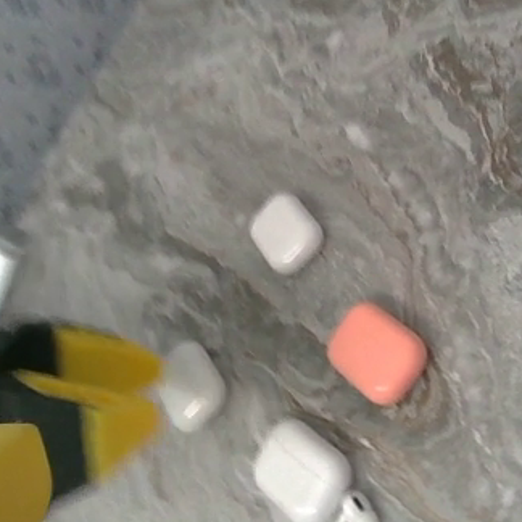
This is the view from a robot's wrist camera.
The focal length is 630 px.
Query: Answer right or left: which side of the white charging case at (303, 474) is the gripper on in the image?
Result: right
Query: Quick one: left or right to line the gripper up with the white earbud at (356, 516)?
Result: right
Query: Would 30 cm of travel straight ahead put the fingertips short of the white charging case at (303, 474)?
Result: No.
